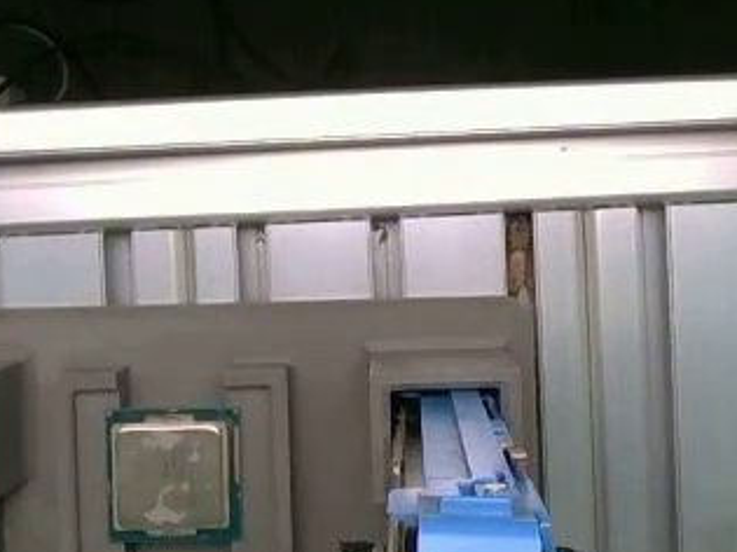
What's the processor's width?
Answer: 1.4 in
Which sits closer to the camera, the processor or the disk, in this frame?
Answer: the disk
